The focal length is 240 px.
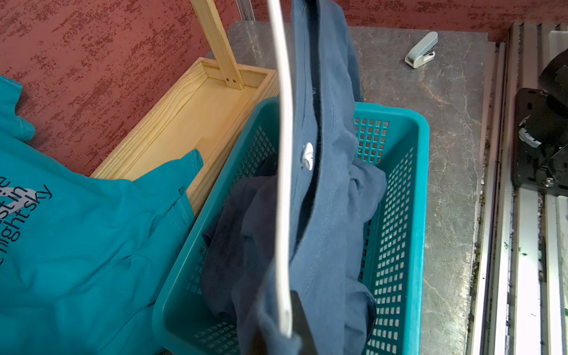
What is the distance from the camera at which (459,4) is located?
0.550 meters

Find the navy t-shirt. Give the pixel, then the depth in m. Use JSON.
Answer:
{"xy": [234, 245], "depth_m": 0.296}

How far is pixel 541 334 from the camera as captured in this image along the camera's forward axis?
0.928 ft

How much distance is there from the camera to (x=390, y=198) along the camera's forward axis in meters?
0.349

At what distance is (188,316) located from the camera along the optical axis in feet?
0.926

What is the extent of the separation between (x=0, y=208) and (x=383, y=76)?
679 millimetres

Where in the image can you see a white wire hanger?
[283, 143]

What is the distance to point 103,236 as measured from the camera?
403 millimetres

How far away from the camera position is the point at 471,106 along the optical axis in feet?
1.471

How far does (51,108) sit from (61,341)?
37.5cm

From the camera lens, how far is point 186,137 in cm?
54.0

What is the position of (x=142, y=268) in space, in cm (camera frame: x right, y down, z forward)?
(-20.9, 12.5, 34.9)

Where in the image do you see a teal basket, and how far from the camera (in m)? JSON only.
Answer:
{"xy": [416, 180], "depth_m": 0.282}

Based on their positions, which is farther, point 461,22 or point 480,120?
point 461,22

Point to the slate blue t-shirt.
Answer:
[330,106]

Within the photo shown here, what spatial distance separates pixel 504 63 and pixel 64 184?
85.0 centimetres

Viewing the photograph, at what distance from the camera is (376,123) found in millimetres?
360

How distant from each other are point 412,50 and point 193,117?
0.518 m

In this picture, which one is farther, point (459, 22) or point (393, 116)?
point (459, 22)

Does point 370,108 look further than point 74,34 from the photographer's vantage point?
No

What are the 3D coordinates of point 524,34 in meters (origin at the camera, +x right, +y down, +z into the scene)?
(0.519, -0.289, 0.509)
